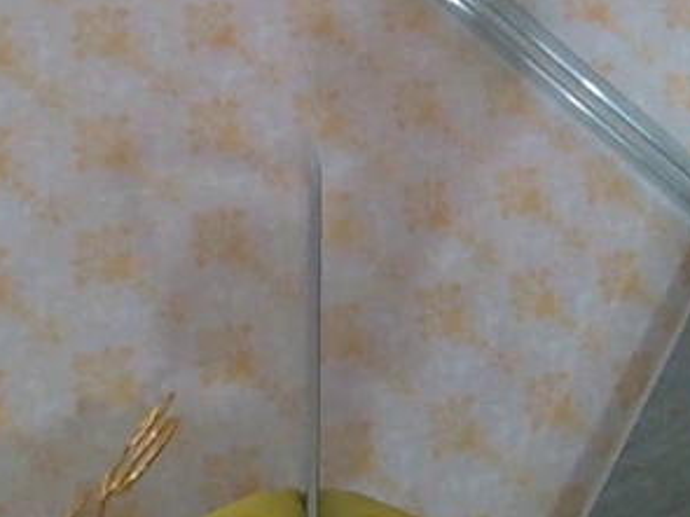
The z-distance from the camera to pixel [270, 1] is 79.7cm.
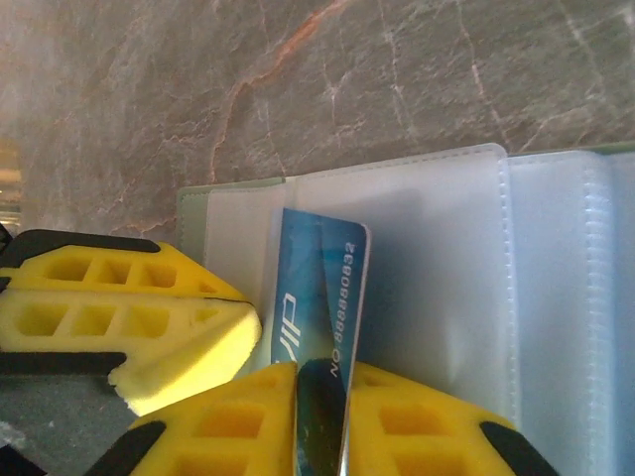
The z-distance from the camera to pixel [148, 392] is 9.0cm.
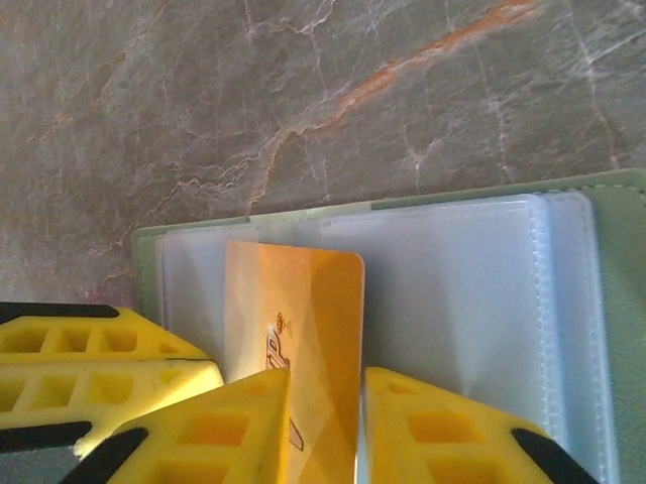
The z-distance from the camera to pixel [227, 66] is 14.1cm.
